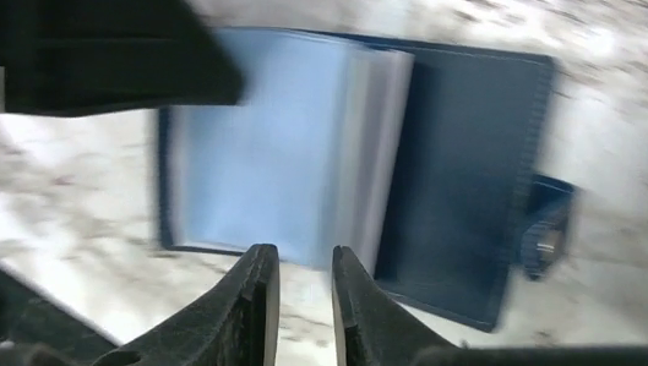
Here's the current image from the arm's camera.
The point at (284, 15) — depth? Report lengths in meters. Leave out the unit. 0.227
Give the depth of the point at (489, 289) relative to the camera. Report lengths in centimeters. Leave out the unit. 20.7
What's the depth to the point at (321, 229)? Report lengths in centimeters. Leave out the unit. 22.0
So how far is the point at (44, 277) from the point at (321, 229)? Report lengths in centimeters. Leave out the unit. 19.6
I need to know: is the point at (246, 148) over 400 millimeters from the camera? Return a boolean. False
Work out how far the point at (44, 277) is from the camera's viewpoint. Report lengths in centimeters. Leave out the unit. 31.6
